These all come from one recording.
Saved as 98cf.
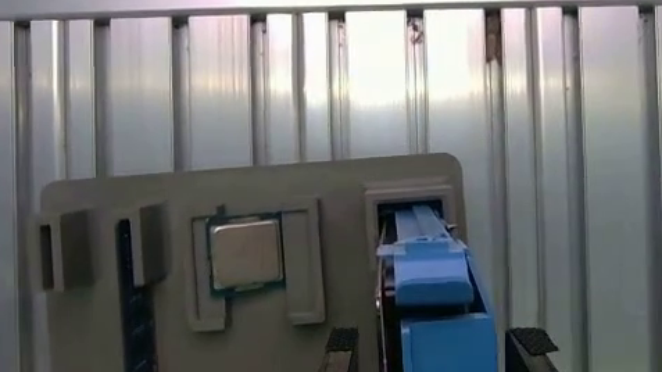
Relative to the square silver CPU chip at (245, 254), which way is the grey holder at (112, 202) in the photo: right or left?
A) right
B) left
B) left
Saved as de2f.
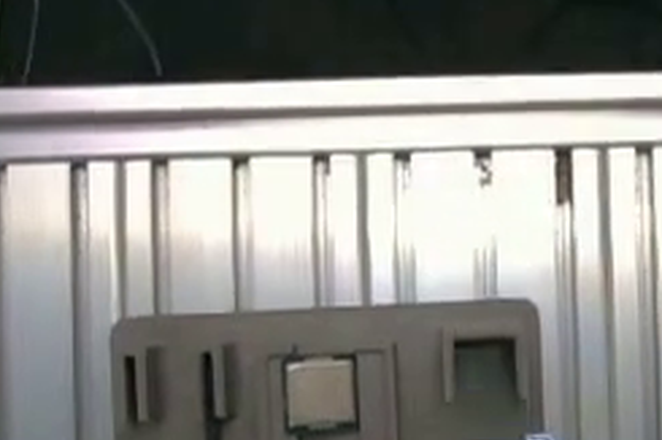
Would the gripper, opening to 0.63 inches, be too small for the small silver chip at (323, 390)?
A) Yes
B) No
A) Yes
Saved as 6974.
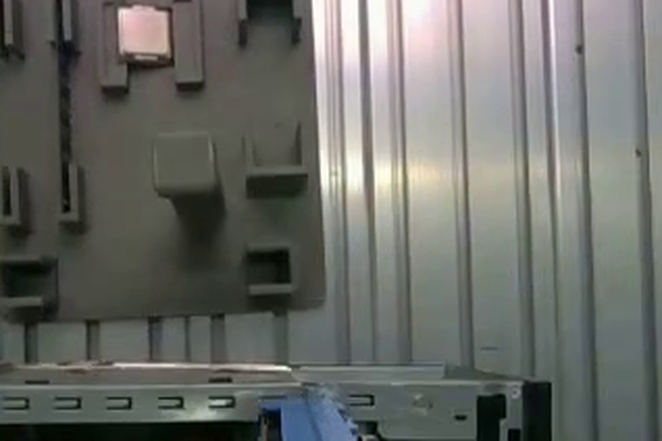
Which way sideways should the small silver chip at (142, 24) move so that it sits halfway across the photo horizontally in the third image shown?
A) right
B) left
A) right
